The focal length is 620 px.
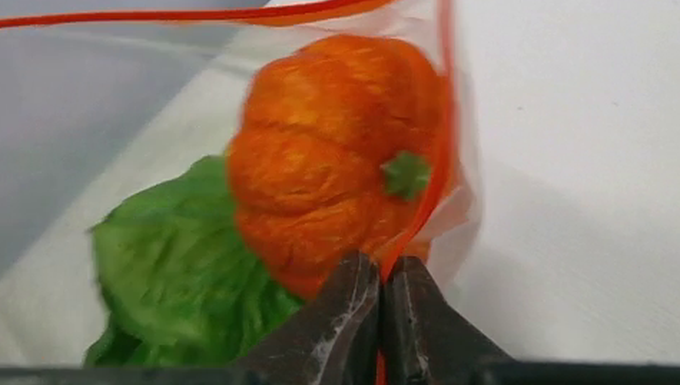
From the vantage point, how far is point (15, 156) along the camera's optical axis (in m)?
0.675

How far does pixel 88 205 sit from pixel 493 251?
44.7 cm

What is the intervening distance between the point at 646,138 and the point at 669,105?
3.4 centimetres

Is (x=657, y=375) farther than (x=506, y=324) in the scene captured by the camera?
No

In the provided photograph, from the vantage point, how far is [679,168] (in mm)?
417

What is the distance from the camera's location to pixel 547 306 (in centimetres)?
40.8

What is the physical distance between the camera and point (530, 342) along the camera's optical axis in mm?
401

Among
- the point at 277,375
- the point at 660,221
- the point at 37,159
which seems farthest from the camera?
the point at 37,159

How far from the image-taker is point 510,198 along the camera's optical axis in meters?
0.463

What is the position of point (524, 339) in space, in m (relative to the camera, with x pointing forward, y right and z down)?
(0.403, 0.124, 0.098)

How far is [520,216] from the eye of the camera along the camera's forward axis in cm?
45.1

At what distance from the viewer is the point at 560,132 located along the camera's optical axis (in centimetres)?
47.4

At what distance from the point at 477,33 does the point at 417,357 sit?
0.527 metres

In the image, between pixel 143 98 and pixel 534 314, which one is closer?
pixel 534 314

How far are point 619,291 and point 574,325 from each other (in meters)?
0.037

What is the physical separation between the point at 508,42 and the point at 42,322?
1.678 feet

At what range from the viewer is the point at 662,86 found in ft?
1.496

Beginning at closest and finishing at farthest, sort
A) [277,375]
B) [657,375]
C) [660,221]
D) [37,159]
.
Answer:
[657,375]
[277,375]
[660,221]
[37,159]

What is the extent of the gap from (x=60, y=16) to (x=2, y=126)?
0.129 metres

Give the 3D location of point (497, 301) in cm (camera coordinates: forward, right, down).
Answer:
(42.6, 11.1, 7.6)

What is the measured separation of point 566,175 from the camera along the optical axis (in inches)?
17.83

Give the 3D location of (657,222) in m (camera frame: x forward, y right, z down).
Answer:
(0.404, 0.217, 0.021)

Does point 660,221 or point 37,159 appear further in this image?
point 37,159
